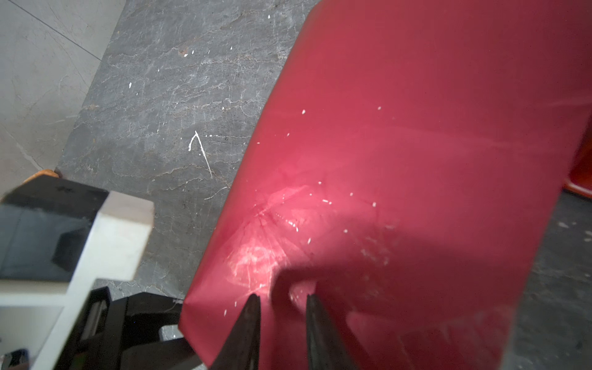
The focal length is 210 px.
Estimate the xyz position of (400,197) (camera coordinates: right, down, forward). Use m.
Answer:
(0.049, 0.005, 0.086)

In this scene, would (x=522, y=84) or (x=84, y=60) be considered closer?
(x=522, y=84)

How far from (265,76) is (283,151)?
0.160m

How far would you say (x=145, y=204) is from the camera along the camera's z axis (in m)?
0.102

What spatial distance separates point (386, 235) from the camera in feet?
0.284

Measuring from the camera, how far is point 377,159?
9.1 cm

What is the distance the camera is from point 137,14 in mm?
400

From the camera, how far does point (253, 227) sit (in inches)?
4.38

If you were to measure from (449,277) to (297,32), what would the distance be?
0.811 ft

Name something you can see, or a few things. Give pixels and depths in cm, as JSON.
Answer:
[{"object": "paper", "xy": [416, 128], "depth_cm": 8.7}]

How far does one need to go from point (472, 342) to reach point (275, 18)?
11.93 inches

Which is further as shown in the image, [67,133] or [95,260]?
[67,133]

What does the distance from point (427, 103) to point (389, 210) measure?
0.045m

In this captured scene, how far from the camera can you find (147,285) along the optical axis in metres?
0.245

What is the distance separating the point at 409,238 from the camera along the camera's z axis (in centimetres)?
8.3

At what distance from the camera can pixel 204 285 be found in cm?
11.7

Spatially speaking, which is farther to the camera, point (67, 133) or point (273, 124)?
point (67, 133)

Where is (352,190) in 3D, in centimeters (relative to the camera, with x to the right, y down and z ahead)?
(3.1, 0.2, 9.4)
